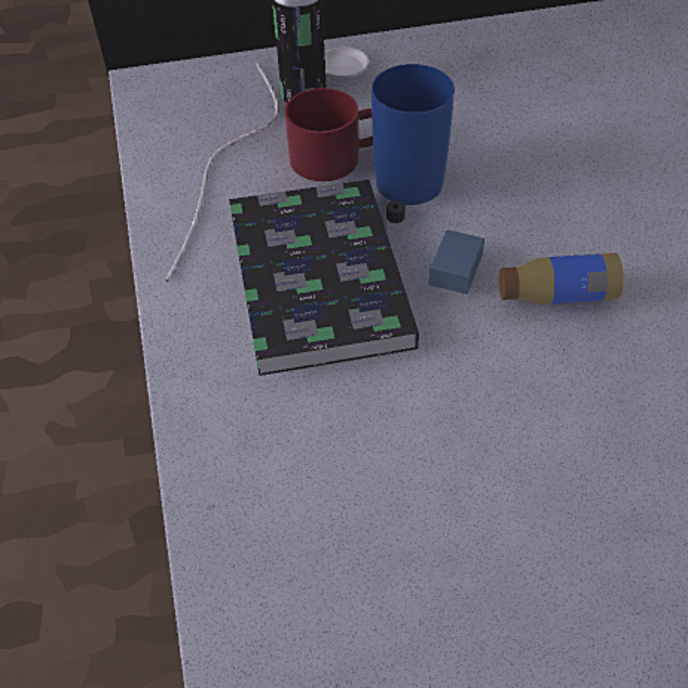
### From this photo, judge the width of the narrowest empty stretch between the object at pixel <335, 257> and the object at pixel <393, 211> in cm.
1 cm.

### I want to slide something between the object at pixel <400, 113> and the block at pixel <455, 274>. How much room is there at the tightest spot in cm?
7 cm.

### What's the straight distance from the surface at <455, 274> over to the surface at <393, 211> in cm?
11 cm.

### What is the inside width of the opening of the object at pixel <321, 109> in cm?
7 cm.

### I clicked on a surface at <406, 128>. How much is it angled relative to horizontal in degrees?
89°.

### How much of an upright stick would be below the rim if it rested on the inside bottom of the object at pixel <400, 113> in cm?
11 cm.

